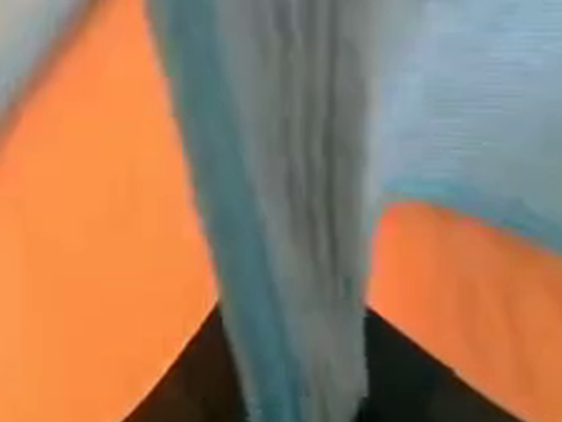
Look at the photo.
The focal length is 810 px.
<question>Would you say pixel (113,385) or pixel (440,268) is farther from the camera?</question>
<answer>pixel (113,385)</answer>
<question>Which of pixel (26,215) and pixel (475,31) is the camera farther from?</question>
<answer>pixel (26,215)</answer>
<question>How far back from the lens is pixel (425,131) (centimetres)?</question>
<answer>15.9cm</answer>
